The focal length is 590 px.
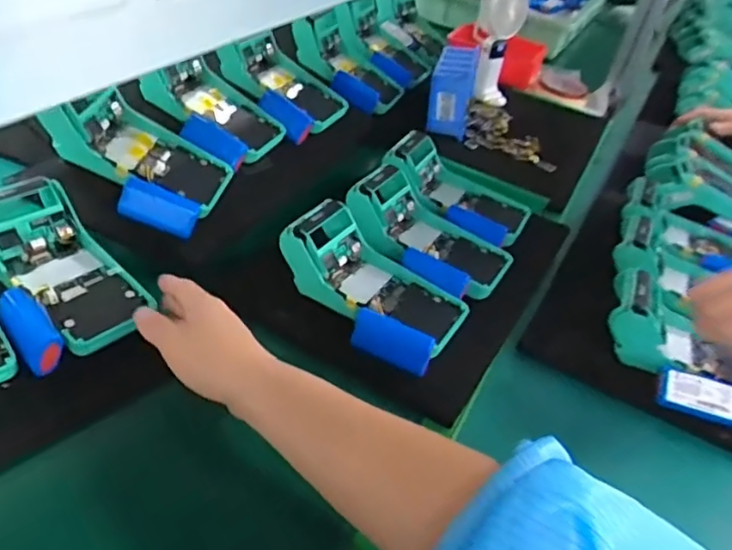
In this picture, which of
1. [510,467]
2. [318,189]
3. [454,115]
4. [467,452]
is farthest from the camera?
[454,115]

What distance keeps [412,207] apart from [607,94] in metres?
0.59

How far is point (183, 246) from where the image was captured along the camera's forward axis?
0.54 meters

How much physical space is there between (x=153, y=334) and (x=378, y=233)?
0.24m

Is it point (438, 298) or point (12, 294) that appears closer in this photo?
point (12, 294)

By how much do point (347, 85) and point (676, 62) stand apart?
0.91m

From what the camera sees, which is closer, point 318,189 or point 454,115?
point 318,189

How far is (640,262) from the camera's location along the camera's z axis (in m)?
0.61

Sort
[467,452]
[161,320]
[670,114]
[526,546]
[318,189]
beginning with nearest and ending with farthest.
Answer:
[526,546] < [467,452] < [161,320] < [318,189] < [670,114]

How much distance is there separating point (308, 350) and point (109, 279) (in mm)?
181

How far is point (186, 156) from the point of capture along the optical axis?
58.8 cm

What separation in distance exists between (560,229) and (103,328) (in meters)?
0.51

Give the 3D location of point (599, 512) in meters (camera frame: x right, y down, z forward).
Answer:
(0.105, 0.107, 0.263)

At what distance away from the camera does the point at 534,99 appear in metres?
0.99

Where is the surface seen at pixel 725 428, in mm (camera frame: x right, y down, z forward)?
(306, 130, 498)

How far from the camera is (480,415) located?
47.0 cm

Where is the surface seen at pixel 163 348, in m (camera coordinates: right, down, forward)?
(-0.139, 0.050, 0.401)

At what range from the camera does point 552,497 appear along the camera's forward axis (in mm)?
266

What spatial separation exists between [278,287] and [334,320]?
6.4cm

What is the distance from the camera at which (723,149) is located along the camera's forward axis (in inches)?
32.03

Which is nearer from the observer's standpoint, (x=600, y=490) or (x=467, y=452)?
(x=600, y=490)

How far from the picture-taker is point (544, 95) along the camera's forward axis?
990 mm

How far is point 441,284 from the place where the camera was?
54.8 centimetres
